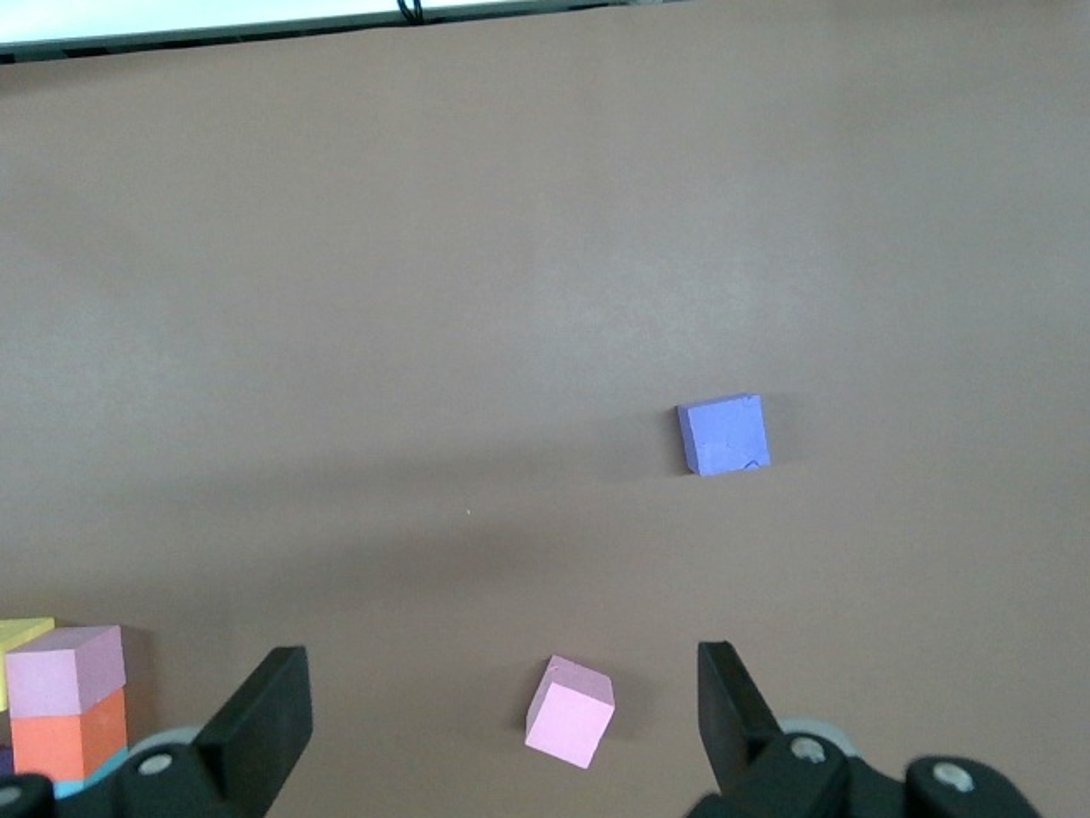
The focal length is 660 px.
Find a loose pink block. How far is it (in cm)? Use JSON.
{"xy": [569, 711], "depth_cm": 56.3}
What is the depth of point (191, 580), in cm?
62.8
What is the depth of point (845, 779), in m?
0.098
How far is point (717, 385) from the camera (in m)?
0.606
